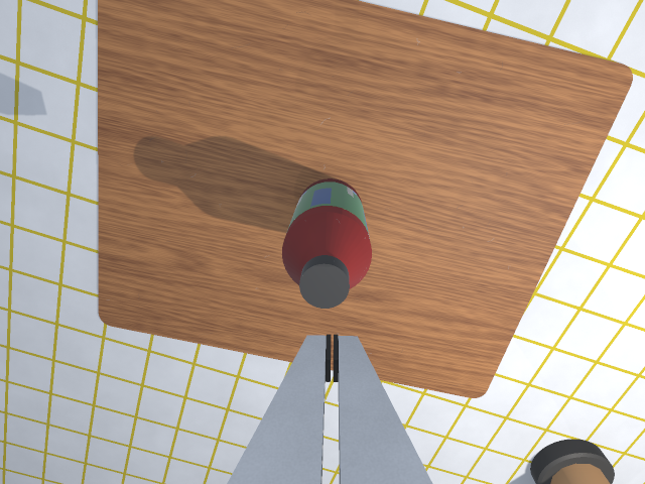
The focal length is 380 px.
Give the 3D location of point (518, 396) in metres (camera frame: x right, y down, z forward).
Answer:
(0.231, 0.182, 0.452)

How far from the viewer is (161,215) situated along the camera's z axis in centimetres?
38.5

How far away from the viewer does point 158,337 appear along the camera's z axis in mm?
442

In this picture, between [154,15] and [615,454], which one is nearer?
[154,15]

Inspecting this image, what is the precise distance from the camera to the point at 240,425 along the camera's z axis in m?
0.485

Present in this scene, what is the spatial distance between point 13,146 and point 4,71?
67 millimetres

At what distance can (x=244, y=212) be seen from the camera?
0.380m

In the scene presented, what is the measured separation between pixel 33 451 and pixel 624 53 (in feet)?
2.628

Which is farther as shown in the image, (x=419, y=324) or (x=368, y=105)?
(x=419, y=324)

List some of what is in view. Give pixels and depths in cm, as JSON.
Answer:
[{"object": "bottle", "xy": [328, 243], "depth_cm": 24.6}]

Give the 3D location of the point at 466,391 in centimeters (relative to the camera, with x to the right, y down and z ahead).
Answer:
(16.8, 17.5, 44.9)

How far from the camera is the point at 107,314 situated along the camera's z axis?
16.92 inches

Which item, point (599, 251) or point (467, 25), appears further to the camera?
point (599, 251)

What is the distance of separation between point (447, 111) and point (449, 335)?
0.235 meters

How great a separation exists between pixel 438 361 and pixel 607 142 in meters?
0.273

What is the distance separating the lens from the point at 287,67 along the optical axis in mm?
331

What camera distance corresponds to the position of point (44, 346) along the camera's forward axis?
45.3cm

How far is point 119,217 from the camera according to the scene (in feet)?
1.271
